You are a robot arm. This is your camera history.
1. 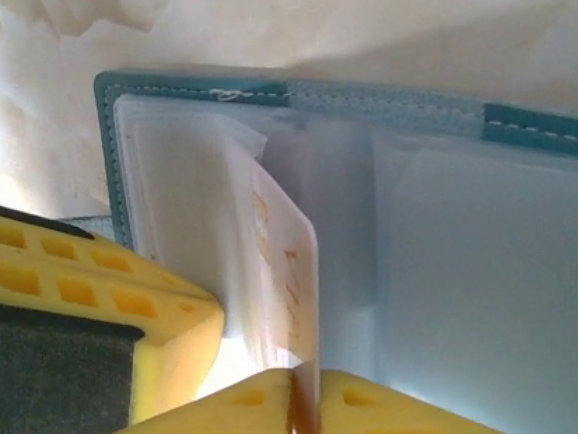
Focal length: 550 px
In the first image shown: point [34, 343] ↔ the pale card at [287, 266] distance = 44 millimeters
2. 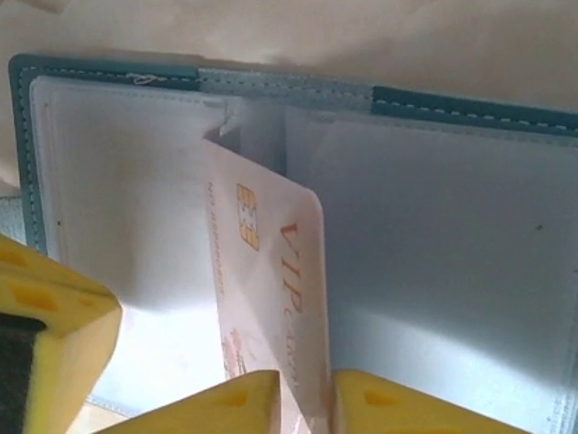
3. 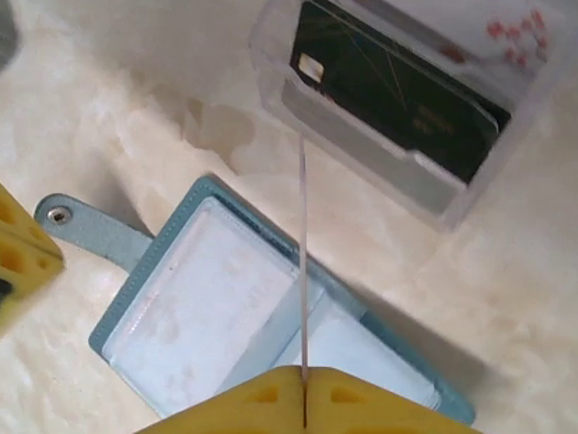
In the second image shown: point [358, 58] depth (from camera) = 112 millimeters
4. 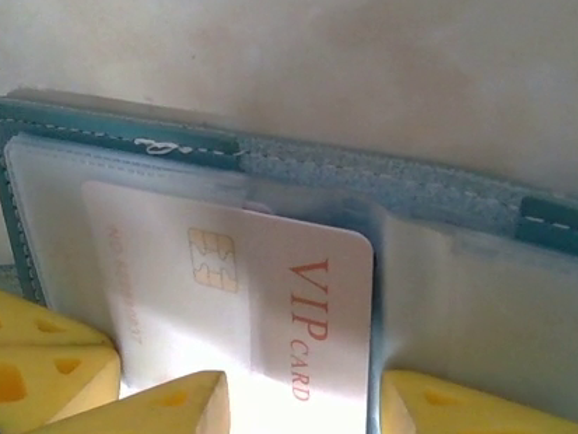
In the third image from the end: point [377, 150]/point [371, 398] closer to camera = point [371, 398]
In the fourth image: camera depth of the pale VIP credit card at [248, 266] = 92 millimeters
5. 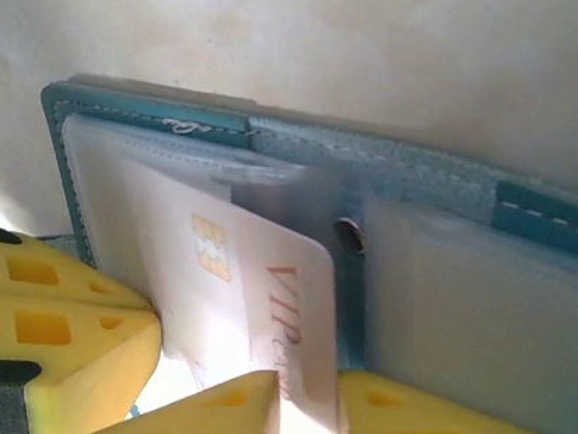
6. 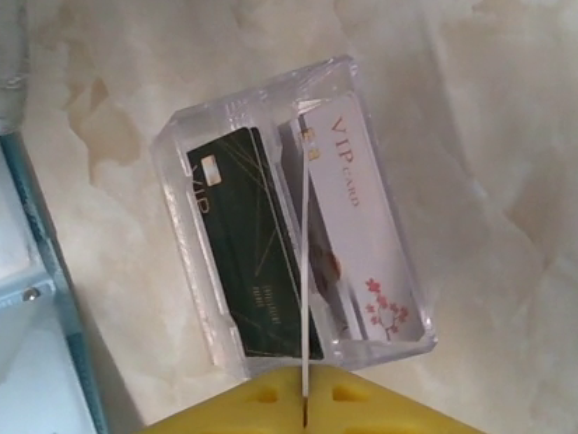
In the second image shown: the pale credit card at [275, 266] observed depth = 105 millimeters
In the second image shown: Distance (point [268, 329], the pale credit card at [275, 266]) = 16 millimeters
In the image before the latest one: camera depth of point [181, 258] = 107 millimeters
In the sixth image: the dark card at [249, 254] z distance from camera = 208 millimeters
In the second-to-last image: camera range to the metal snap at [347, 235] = 83 millimeters
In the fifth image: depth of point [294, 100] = 85 millimeters
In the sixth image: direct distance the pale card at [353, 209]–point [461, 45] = 109 millimeters
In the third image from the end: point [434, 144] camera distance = 74 millimeters
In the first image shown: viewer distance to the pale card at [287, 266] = 103 millimeters
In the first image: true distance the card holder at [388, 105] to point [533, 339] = 50 millimeters
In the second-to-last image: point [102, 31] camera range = 105 millimeters
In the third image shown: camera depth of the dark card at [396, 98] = 196 millimeters
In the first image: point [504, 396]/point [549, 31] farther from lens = point [504, 396]
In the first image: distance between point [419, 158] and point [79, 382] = 71 millimeters
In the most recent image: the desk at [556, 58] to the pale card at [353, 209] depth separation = 57 millimeters
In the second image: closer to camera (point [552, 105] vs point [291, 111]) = point [552, 105]
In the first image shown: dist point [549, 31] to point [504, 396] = 67 millimeters
